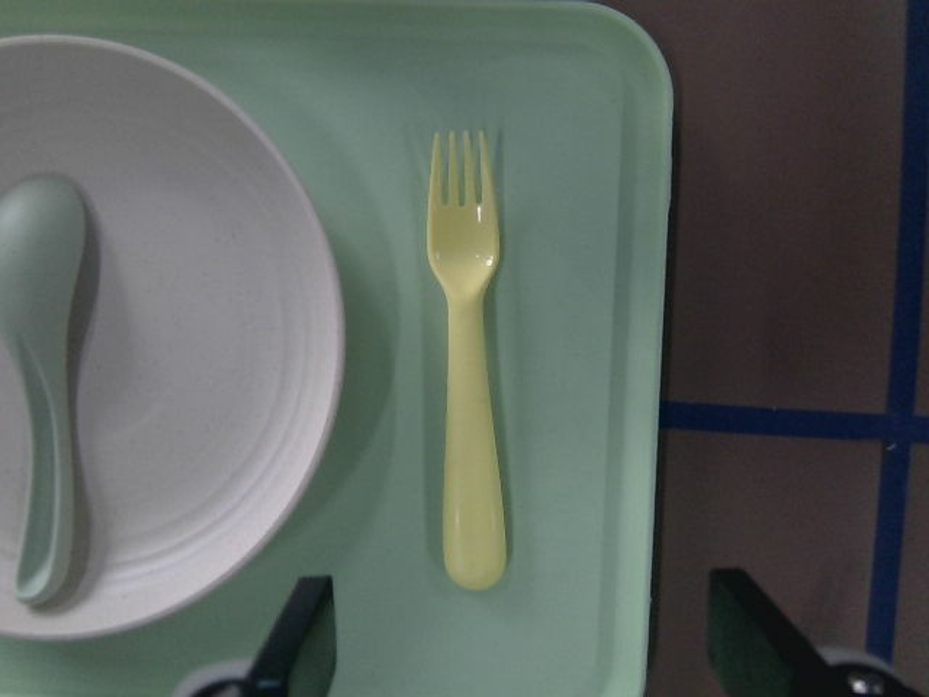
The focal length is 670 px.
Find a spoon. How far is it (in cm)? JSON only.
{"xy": [44, 231], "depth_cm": 22.9}
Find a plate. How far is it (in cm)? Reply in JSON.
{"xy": [208, 352], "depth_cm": 24.1}
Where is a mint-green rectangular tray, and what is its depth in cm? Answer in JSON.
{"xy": [350, 86], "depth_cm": 24.4}
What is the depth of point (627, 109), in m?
0.240
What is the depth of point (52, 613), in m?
0.229
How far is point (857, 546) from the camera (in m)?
0.239
